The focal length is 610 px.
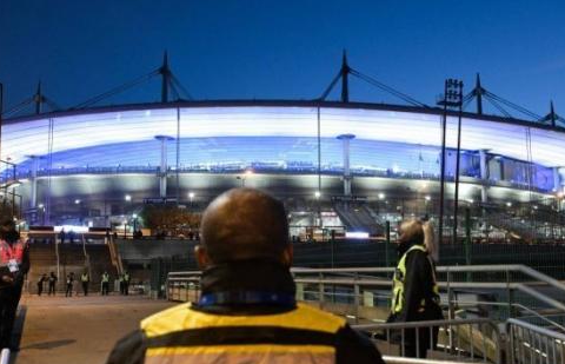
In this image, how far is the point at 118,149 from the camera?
247 feet

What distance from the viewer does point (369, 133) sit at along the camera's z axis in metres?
69.6

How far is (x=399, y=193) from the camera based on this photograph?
75047 mm

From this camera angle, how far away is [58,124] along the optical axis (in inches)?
2652

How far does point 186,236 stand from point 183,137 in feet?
70.6

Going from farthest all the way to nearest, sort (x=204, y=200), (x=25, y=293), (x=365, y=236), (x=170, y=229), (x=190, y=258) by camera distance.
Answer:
(x=204, y=200) → (x=170, y=229) → (x=365, y=236) → (x=25, y=293) → (x=190, y=258)

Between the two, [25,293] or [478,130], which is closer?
[25,293]

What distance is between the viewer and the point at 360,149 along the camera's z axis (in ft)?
244

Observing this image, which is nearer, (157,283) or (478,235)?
(478,235)

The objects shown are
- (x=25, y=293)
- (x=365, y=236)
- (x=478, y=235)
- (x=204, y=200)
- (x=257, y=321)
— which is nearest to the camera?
(x=257, y=321)

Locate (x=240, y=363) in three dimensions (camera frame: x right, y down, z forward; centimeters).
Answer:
(-11, 47, 155)

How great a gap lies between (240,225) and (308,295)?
13.4 m

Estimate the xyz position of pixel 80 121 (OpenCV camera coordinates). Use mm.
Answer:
(-22090, -6564, 66757)

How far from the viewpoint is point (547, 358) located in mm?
4553

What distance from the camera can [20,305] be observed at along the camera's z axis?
1863 cm

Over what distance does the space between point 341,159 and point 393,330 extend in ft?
223

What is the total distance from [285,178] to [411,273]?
6639 cm

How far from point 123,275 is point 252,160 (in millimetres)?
42268

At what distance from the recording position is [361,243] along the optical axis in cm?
1569

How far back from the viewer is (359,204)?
69.7m

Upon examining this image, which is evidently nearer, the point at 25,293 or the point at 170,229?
the point at 25,293

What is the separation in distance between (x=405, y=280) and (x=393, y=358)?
213 cm

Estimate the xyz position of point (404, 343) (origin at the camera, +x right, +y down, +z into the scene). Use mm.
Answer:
(1071, 1418, 5303)
